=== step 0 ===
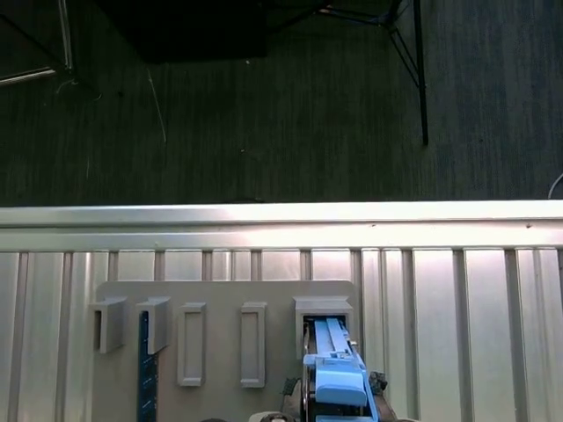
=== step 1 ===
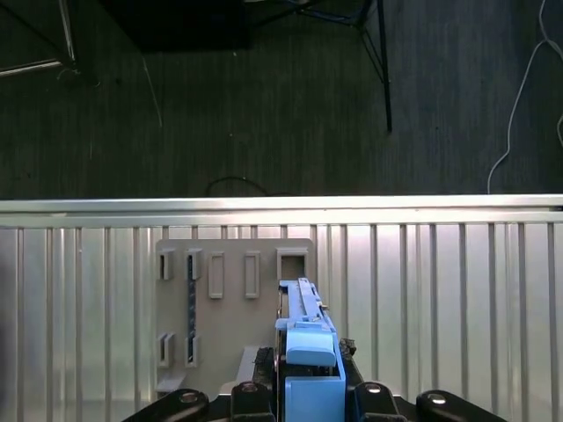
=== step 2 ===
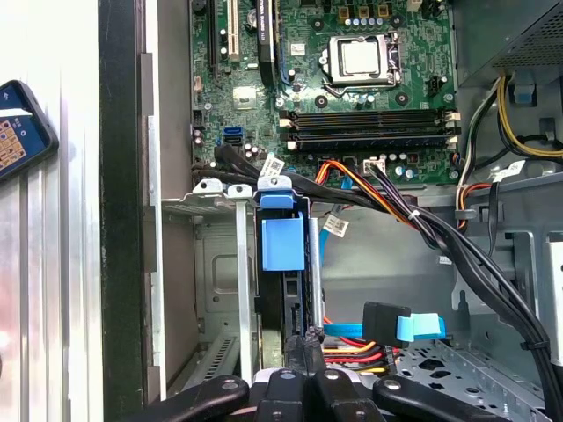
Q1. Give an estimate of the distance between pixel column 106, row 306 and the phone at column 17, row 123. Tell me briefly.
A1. Estimated: 272 millimeters.

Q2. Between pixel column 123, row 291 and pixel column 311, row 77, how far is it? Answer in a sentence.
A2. That's roughly 252 millimeters.

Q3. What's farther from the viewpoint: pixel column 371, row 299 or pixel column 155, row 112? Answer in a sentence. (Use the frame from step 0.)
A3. That would be pixel column 155, row 112.

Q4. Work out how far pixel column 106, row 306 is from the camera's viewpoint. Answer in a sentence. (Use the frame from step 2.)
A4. It's 158 millimeters away.

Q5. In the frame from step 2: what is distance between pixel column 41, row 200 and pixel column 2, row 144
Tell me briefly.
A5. Around 62 millimeters.

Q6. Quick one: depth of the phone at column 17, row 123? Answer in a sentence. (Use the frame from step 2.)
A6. The depth is 327 millimeters.

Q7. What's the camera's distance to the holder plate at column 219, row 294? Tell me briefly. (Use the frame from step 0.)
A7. 261 millimeters.

